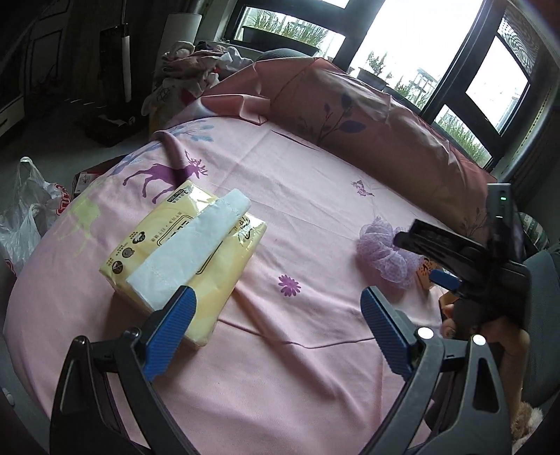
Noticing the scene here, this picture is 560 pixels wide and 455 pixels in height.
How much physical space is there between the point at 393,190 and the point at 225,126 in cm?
42.3

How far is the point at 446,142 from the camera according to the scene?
1.598 ft

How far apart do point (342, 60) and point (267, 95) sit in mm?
757

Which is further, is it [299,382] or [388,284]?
[388,284]

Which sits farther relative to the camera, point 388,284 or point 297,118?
point 297,118

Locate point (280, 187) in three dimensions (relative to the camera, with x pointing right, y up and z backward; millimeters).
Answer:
(0, 62, -314)

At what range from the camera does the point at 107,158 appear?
717 mm

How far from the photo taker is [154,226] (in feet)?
0.455

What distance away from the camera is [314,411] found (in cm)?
13.6

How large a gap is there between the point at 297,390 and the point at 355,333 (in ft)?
0.301

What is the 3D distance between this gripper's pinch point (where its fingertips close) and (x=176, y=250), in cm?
7.1

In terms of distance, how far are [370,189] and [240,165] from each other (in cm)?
28.2

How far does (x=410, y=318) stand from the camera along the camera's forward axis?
0.793 feet

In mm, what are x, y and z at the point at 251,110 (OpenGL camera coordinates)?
(-66, 270, -432)

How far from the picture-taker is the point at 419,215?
1.517ft

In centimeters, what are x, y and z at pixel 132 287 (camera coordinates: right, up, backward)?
(-8.6, -3.4, -9.9)

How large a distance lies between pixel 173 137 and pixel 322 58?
0.447 m

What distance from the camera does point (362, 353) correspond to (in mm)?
190

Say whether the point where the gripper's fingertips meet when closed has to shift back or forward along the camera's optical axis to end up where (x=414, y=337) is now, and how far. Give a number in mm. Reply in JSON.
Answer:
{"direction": "back", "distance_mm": 65}

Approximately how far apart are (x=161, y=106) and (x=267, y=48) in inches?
32.91

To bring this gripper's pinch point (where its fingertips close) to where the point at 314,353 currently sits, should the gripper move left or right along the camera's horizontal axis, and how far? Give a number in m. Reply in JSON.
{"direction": "right", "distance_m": 0.032}

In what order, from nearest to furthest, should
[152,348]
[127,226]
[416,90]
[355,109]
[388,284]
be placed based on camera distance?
1. [152,348]
2. [127,226]
3. [388,284]
4. [355,109]
5. [416,90]

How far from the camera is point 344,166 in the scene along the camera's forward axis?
45.2 cm

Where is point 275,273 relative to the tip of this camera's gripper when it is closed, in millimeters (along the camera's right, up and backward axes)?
(-5, -11, -91)

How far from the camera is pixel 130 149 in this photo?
2.630 feet

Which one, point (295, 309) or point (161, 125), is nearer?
point (295, 309)

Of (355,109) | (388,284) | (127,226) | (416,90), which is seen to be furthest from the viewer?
(416,90)
